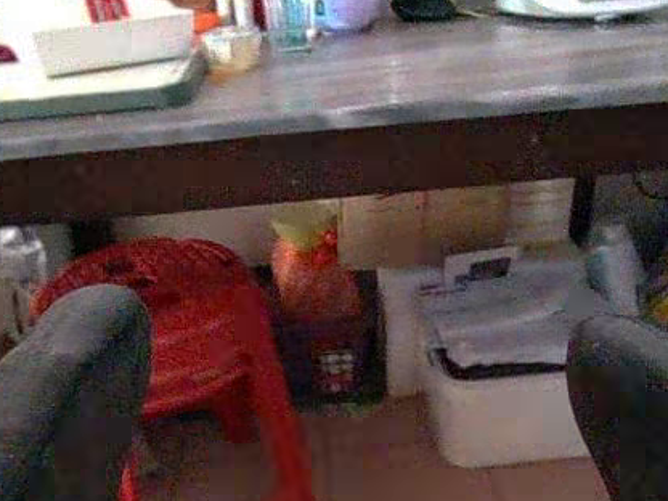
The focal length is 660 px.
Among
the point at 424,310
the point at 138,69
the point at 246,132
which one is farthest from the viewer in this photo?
the point at 424,310

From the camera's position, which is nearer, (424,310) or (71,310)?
(71,310)

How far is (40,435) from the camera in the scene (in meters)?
0.063

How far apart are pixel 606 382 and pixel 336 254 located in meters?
1.079

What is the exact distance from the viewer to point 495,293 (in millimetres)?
1103

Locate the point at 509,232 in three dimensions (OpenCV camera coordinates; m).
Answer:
(0.311, -0.032, 1.171)

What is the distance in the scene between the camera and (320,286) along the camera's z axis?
118.6 cm

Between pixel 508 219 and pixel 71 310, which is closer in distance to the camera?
pixel 71 310

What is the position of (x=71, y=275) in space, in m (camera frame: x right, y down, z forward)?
(-0.351, 0.033, 0.862)

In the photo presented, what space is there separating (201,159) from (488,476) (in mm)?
784

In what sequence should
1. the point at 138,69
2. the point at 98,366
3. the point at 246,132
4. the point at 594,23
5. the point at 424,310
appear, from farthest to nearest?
the point at 424,310 > the point at 594,23 > the point at 138,69 > the point at 246,132 > the point at 98,366

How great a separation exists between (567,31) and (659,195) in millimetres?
491

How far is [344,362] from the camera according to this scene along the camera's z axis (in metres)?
1.256

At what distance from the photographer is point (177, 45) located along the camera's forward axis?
2.454 feet

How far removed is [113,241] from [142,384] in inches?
48.10

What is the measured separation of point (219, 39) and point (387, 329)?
62.2cm

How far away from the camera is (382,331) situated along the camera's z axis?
1.211 m

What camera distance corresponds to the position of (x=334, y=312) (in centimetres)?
122.0

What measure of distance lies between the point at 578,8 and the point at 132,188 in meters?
0.657

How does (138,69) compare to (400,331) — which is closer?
(138,69)

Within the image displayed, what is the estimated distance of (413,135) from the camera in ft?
1.942

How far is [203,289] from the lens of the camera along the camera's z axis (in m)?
0.818

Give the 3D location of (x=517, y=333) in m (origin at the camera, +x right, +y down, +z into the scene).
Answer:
(0.288, 0.130, 1.026)
